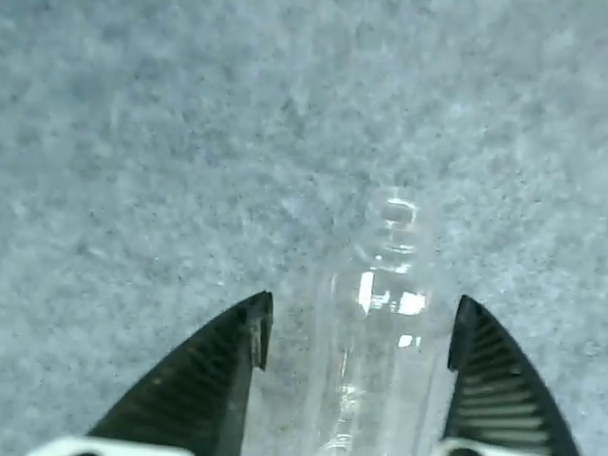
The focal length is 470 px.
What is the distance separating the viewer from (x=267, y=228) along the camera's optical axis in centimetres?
14.9

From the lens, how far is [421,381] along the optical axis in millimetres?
159

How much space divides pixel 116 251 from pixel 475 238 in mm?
117

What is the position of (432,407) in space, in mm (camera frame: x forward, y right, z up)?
(162, 44, -62)

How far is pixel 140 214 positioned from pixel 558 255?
135mm

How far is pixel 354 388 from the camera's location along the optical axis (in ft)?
0.55

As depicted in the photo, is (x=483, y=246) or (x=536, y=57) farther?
(x=483, y=246)

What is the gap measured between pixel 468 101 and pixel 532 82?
0.060ft

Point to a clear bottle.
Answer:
[384,335]

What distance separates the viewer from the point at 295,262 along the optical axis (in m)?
0.15

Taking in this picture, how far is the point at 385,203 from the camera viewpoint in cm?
14.5

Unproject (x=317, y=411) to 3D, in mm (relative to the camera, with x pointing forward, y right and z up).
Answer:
(175, 5, -68)

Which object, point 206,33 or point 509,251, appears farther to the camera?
point 509,251

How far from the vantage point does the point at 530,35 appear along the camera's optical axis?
127mm

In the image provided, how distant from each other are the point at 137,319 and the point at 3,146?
0.225ft

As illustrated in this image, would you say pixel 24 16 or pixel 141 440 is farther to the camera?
pixel 24 16

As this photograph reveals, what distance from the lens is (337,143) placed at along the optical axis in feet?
0.46

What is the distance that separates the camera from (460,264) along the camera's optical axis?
0.500ft
